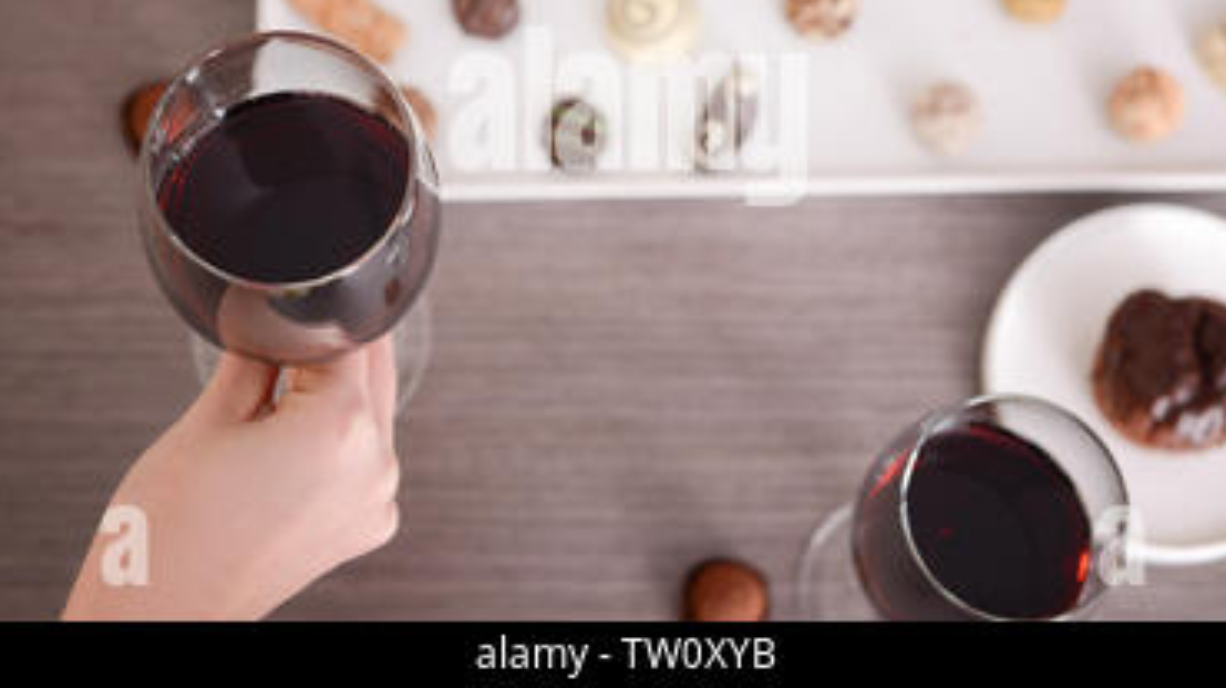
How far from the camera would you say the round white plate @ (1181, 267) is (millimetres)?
696 millimeters

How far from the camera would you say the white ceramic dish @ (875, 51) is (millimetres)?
729 millimeters

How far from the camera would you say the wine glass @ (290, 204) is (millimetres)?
581 millimeters

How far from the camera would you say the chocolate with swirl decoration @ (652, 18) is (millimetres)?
713 millimeters

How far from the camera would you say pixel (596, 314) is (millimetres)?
698 millimeters

